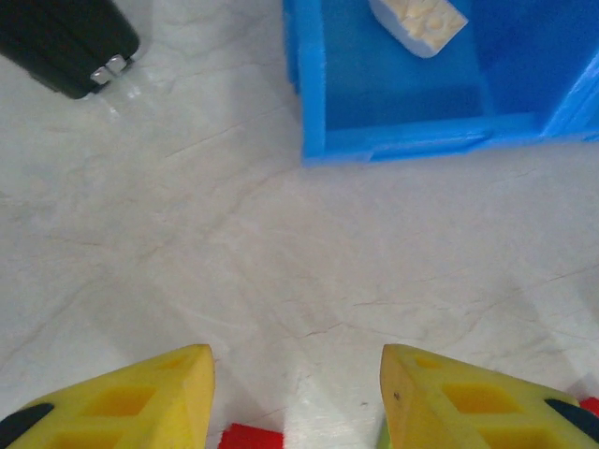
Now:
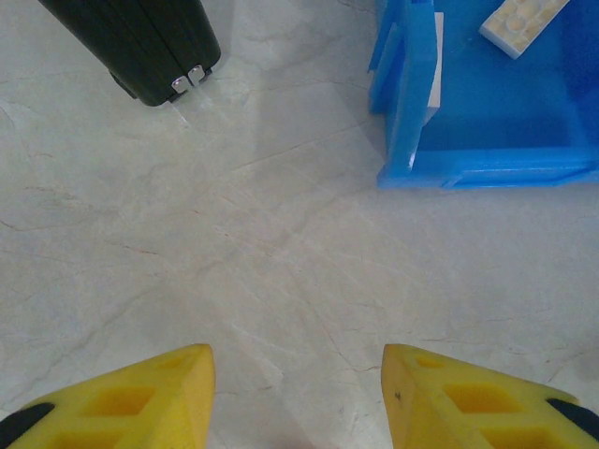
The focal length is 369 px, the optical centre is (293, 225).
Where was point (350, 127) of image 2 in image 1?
[277, 108]
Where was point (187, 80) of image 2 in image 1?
[108, 71]
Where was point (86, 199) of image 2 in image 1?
[21, 196]
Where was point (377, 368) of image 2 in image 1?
[315, 333]
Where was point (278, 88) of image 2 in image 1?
[204, 73]
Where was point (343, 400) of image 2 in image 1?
[286, 365]
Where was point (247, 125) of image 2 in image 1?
[176, 112]
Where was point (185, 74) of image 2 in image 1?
[104, 65]
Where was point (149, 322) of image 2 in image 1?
[97, 310]
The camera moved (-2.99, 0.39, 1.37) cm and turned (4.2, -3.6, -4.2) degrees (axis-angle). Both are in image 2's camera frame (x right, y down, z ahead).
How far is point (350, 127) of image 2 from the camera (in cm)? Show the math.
Match in image 1: (277, 108)
Lens distortion: small
With the camera's turn undone = (277, 108) rotated by (-4.2, 3.6, 4.2) degrees = (308, 137)
Parallax in x = 308 − 350 = -42 px
Pixels from centre = 308 − 293 = 15 px
Depth = (focal length × move right − pixels from centre × move ahead) ÷ parallax = (369 × (-2.99) − 15 × 1.37) ÷ (-42) = (-1103.31 − 20.55) ÷ (-42) = -1123.86 ÷ (-42) = 26.8 cm
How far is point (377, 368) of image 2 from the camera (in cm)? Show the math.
Match in image 1: (315, 333)
Lens distortion: small
With the camera's turn undone = (315, 333) rotated by (-4.2, 3.6, 4.2) degrees = (330, 366)
Parallax in x = 330 − 377 = -47 px
Pixels from centre = 330 − 293 = 37 px
Depth = (focal length × move right − pixels from centre × move ahead) ÷ parallax = (369 × (-2.99) − 37 × 1.37) ÷ (-47) = (-1103.31 − 50.69) ÷ (-47) = -1154 ÷ (-47) = 24.6 cm
